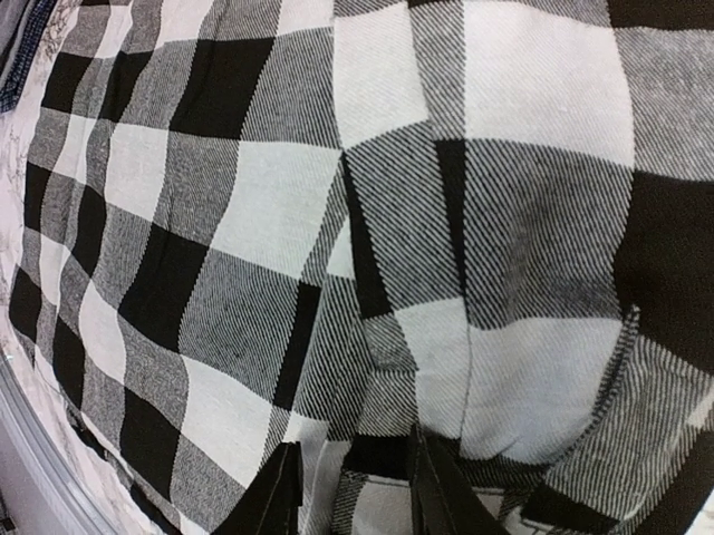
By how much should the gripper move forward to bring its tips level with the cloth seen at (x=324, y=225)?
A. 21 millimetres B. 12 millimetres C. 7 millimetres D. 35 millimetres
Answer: D.
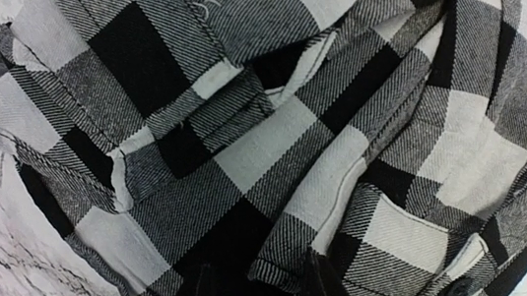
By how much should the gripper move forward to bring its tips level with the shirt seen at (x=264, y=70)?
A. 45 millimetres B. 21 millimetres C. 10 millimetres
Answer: A.
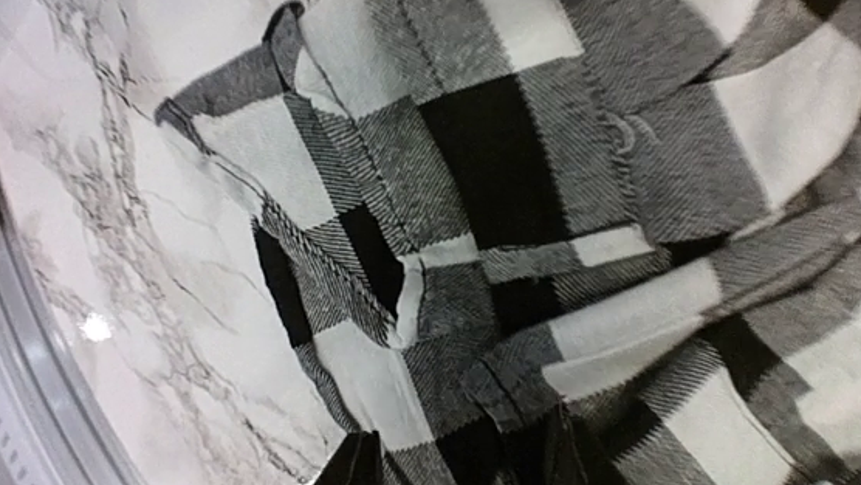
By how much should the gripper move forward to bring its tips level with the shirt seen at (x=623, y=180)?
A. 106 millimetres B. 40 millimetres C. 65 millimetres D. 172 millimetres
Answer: B.
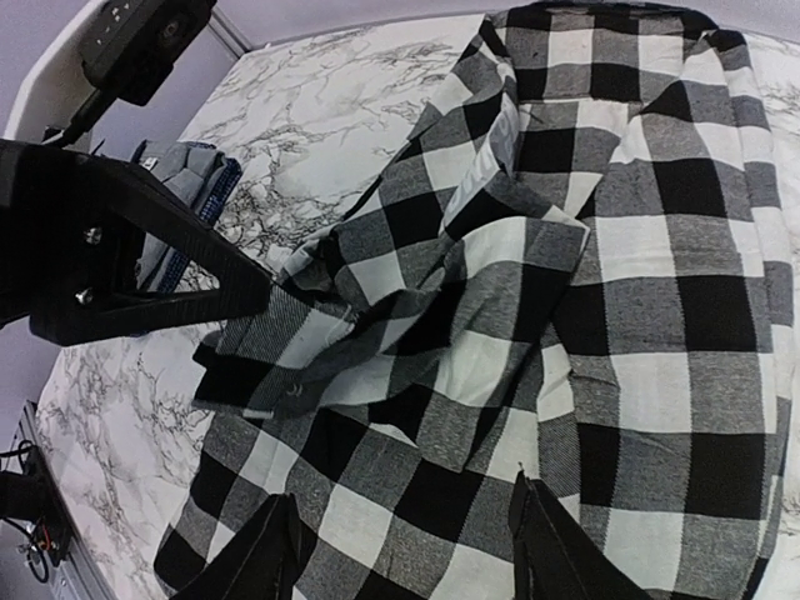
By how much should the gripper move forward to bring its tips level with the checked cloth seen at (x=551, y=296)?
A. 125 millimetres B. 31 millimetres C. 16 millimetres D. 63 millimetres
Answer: A.
